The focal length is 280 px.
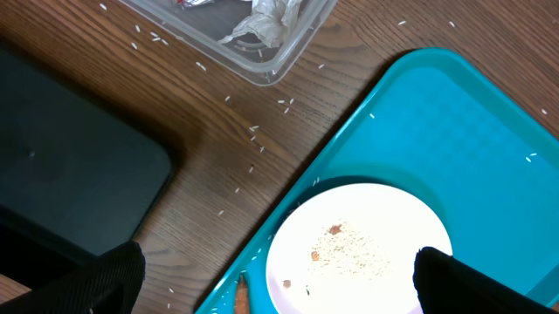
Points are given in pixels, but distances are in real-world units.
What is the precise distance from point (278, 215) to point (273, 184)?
32 mm

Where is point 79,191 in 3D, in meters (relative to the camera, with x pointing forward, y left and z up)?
(0.281, 0.201, -0.034)

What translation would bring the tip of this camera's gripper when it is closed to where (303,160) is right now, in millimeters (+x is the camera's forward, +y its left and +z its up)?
(188, -24, 30)

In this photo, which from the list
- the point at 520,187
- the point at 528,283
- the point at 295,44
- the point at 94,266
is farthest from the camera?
the point at 528,283

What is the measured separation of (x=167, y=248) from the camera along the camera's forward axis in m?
0.30

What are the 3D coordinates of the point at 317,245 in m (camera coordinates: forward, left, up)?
(0.289, -0.038, -0.090)

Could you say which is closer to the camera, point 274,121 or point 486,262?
point 274,121

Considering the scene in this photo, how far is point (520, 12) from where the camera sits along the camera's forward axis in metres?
0.26

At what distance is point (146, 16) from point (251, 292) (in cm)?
29.3

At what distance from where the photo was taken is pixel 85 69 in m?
0.26

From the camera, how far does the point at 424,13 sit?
10.12 inches

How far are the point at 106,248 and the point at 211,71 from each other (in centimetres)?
21.4

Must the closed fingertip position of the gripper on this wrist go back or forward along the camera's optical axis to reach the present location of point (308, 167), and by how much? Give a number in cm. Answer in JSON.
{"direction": "forward", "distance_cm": 17.5}

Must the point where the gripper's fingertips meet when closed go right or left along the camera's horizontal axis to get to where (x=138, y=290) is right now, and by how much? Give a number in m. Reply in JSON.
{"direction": "left", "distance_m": 0.046}

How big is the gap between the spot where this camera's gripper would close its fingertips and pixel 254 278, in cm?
23.1

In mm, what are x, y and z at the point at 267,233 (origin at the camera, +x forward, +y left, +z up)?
(288, 13, -77)

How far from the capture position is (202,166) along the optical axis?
0.28 meters

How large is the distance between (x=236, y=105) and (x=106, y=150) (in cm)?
13.3

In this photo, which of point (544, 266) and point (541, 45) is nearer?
point (541, 45)

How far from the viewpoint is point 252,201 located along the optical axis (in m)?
0.29

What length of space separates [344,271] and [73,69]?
33.1cm

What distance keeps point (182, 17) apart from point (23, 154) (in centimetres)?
20.4

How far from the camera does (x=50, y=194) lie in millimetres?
282

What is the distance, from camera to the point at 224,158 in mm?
281

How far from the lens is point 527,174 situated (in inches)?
11.23

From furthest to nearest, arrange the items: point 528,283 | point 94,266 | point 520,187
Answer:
1. point 528,283
2. point 520,187
3. point 94,266
